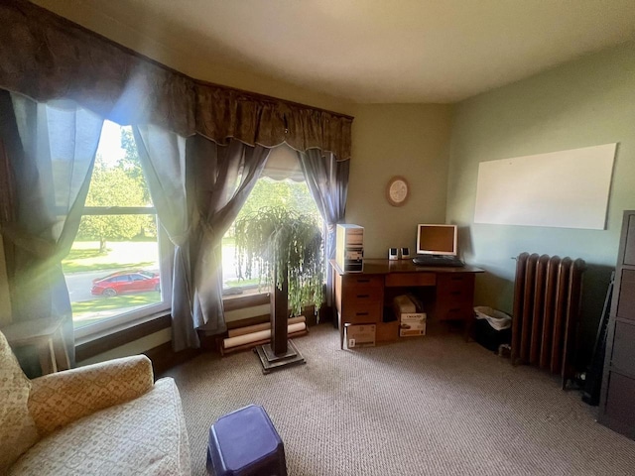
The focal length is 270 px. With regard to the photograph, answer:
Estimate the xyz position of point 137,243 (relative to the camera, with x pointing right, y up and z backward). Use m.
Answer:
(-1.33, -0.04, -1.97)

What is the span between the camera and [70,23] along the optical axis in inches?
55.1

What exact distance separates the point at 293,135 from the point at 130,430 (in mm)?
2283

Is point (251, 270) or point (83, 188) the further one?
point (251, 270)

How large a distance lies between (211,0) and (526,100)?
2555 millimetres

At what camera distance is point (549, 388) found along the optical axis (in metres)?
1.95

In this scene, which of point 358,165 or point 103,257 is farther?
point 358,165

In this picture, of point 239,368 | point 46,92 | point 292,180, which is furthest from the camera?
point 292,180

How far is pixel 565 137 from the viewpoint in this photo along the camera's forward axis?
2.10m

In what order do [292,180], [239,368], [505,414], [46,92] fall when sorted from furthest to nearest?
[292,180]
[239,368]
[505,414]
[46,92]

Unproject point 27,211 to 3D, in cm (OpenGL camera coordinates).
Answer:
(-148, 13, -136)

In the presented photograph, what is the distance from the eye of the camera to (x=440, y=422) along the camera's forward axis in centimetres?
162

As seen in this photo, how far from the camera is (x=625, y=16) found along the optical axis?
60.5 inches

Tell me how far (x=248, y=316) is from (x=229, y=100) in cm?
194

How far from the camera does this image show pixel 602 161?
75.4 inches

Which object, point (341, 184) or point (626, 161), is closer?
point (626, 161)

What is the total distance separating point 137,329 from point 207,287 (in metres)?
0.54

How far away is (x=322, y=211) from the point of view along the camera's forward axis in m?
2.78

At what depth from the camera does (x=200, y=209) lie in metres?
2.14

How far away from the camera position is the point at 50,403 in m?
1.05

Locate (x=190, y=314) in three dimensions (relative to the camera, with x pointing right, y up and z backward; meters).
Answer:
(-1.01, -0.61, -2.13)

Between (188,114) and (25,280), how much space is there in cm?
138

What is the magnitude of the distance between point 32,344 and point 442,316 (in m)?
2.82
